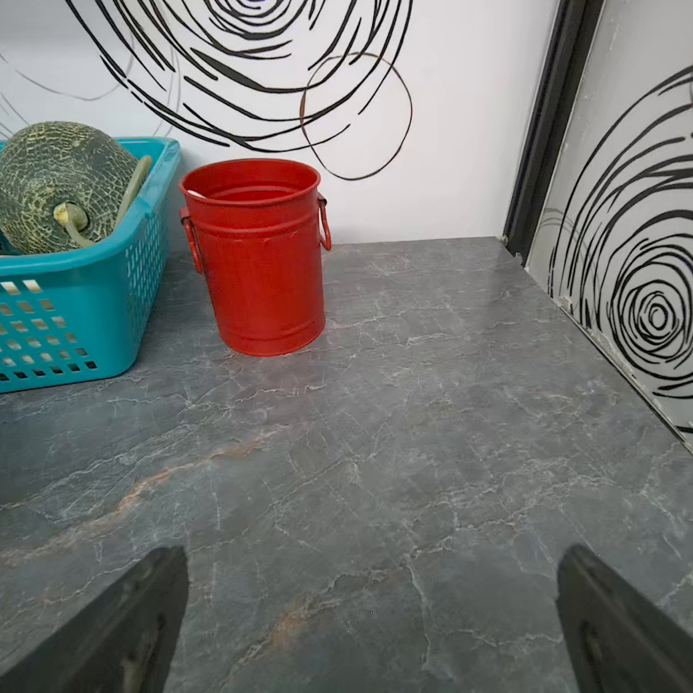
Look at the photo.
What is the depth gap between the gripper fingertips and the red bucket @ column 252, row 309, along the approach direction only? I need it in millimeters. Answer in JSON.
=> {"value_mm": 203}
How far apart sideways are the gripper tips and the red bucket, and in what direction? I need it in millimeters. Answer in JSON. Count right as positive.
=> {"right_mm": -89}
